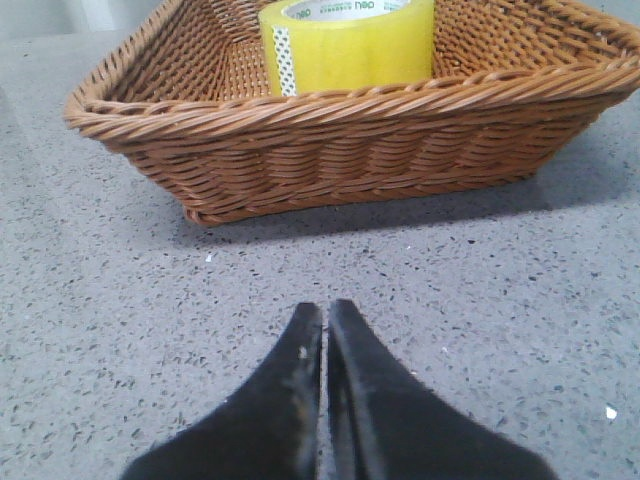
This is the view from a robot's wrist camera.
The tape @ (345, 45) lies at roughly 27.3 cm from the camera.
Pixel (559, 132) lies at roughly 20.6 cm from the camera.
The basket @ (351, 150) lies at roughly 19.9 cm from the camera.
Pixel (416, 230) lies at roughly 22.0 cm from the camera.
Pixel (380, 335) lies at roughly 17.4 cm from the camera.
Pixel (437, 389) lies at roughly 15.5 cm from the camera.
